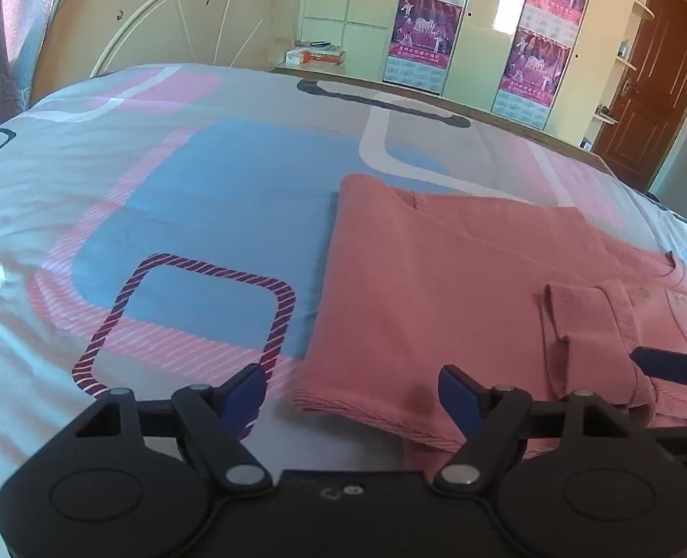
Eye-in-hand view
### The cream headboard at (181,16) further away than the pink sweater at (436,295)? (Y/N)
Y

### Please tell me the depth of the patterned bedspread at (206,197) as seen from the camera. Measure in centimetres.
Roughly 26.3 cm

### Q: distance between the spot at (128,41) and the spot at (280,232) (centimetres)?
Roughly 91.1 cm

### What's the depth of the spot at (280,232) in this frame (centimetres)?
Roughly 24.7 cm

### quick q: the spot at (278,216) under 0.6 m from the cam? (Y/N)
Y

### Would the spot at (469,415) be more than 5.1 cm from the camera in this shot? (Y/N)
Y

